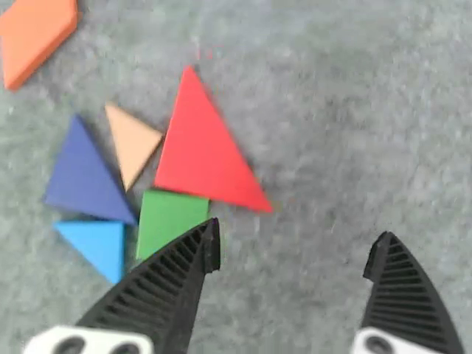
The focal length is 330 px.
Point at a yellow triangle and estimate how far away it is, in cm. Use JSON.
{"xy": [136, 140], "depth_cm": 17.7}
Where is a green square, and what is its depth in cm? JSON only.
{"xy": [169, 214], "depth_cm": 17.8}
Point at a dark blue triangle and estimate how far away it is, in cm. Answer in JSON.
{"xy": [82, 186], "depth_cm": 17.1}
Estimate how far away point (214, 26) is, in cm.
19.7
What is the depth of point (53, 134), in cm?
17.6
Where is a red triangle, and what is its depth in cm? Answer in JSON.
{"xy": [202, 164], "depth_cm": 18.5}
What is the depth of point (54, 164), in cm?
17.6
